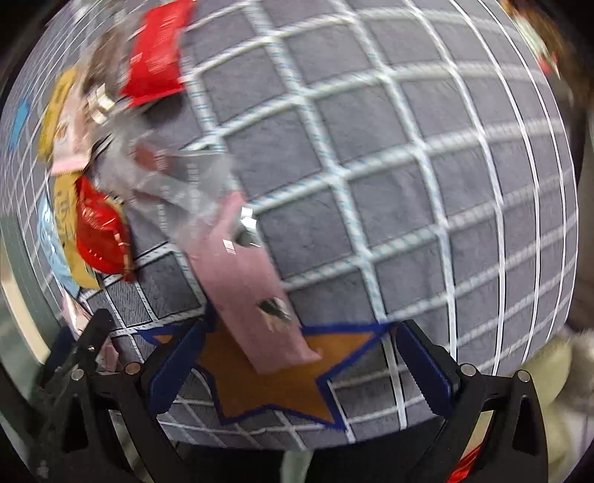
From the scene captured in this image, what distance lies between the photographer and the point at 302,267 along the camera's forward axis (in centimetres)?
10.8

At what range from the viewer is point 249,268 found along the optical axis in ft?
0.358

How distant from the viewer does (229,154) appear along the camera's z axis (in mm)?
94

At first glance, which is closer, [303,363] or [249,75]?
[249,75]

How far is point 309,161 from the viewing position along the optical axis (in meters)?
0.093

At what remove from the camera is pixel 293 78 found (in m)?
0.081

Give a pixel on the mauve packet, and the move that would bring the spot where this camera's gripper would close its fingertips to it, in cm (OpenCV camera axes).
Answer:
(252,282), offset (-2.4, -2.3, -1.8)

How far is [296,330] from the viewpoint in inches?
4.63

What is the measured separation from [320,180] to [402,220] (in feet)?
0.137

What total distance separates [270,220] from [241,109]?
0.054m

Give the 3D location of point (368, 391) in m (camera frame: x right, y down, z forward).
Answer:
(0.047, 0.093, 0.130)

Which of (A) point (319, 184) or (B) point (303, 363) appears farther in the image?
(B) point (303, 363)

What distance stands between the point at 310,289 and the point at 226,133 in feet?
0.275

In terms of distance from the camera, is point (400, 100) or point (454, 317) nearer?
point (400, 100)

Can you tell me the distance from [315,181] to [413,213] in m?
0.048

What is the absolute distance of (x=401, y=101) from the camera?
0.080 m

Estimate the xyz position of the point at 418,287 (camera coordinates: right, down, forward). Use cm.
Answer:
(6.2, 1.7, 10.7)

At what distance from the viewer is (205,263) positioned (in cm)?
10.9
